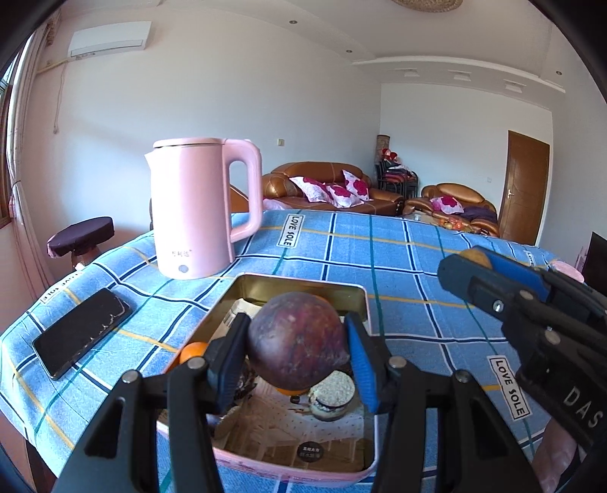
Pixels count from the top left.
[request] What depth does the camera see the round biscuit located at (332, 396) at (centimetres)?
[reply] 14.5
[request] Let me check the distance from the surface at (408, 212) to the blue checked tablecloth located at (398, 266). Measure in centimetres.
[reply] 312.1
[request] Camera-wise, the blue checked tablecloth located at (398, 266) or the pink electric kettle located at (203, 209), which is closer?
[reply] pink electric kettle
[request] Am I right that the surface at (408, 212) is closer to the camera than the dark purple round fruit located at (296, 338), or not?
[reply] no
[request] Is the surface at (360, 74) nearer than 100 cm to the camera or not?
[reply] no
